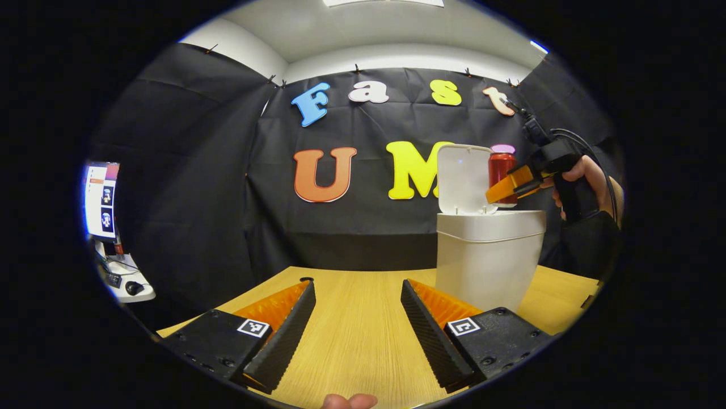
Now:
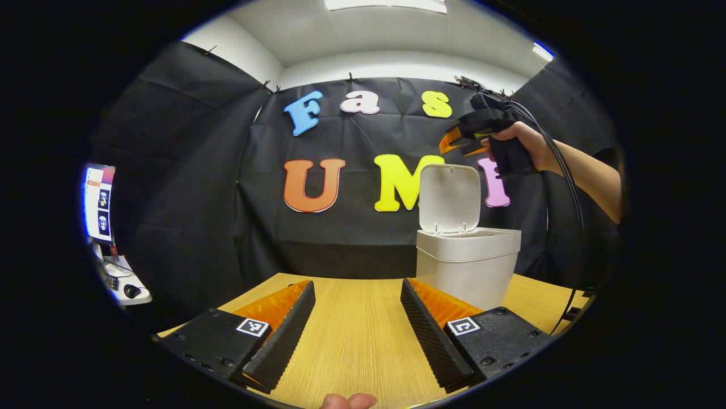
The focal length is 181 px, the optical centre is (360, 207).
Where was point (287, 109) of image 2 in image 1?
[294, 101]
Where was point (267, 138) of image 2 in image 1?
[275, 130]
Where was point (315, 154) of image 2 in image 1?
[325, 143]
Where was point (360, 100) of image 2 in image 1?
[368, 90]
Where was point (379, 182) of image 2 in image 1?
[392, 169]
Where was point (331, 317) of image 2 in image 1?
[345, 310]
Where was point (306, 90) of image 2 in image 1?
[313, 82]
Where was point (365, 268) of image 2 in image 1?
[380, 260]
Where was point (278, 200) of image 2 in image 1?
[289, 191]
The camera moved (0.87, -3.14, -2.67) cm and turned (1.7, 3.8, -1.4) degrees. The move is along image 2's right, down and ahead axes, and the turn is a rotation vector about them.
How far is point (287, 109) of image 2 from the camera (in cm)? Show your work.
Match in image 1: (294, 101)
Lens distortion: too large to triangulate
Depth by eye ~ 86.3 cm
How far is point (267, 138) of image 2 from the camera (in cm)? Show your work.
Match in image 1: (275, 130)
Lens distortion: too large to triangulate
Depth by eye ~ 82.0 cm
